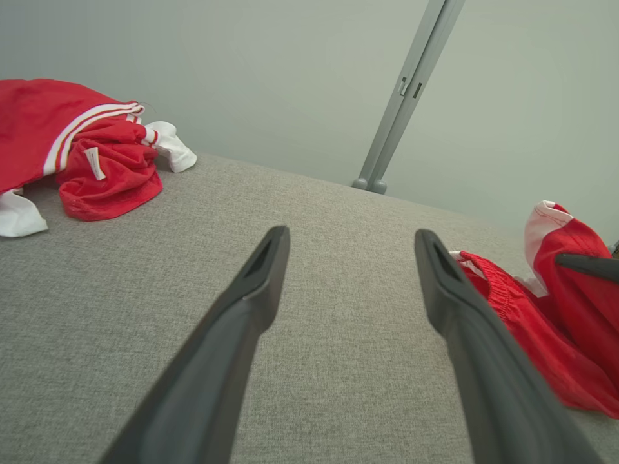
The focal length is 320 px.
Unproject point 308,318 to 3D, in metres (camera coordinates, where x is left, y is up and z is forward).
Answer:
(0.000, -0.069, 0.248)

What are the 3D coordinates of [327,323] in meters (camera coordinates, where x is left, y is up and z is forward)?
(-0.015, -0.074, 0.247)

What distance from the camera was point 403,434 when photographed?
7.56 inches

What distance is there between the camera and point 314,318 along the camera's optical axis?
24.9 cm

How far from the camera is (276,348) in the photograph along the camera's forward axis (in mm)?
219

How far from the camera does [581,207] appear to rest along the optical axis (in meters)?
0.98

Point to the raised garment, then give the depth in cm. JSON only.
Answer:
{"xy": [574, 336], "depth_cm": 24.8}

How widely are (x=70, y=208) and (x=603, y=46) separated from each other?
113.1cm

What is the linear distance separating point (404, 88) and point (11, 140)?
733 millimetres

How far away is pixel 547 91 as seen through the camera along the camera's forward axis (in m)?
0.78

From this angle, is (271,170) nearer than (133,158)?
No

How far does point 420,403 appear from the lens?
0.21 metres

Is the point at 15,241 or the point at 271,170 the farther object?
the point at 271,170

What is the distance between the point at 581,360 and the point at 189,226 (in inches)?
14.12

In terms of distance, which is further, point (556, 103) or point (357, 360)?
point (556, 103)

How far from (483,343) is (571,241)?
0.28 m

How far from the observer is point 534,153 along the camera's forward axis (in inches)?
34.28

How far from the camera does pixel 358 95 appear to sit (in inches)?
30.25
